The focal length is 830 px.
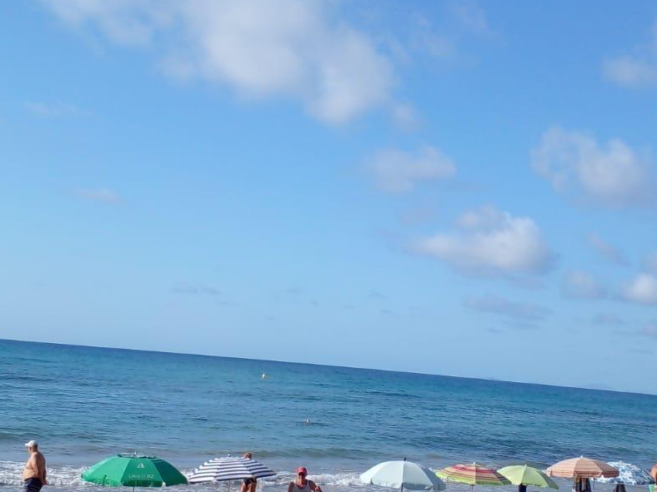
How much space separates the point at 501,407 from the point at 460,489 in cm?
5670

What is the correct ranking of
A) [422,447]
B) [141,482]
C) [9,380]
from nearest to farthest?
[141,482], [422,447], [9,380]

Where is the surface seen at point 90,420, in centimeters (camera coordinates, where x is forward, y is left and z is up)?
(3406, 985, -727)

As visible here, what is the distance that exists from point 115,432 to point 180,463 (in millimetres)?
7502

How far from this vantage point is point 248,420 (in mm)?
39259

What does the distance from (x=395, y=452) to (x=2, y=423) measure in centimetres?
1447

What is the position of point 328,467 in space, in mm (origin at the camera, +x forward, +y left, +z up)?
(24954, 11, -6762)

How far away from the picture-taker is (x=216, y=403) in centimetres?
4943

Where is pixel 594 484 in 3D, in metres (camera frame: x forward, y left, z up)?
(24.42, -7.91, -7.15)

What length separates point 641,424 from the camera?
6690 centimetres

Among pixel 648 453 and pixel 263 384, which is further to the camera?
pixel 263 384

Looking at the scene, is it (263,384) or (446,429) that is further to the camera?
(263,384)

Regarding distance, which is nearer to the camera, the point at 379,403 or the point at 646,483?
the point at 646,483

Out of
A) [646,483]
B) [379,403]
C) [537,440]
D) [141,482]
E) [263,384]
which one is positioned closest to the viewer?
[141,482]

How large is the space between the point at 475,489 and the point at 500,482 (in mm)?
7896

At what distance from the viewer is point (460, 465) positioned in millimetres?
14509

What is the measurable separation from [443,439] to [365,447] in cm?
858

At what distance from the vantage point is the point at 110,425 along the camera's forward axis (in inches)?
1294

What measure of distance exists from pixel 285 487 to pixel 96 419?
17.3 m

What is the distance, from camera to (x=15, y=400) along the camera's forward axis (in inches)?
1537

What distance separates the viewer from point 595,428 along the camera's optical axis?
57105mm

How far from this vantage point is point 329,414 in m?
48.2

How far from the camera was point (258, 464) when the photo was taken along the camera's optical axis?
13.3 m
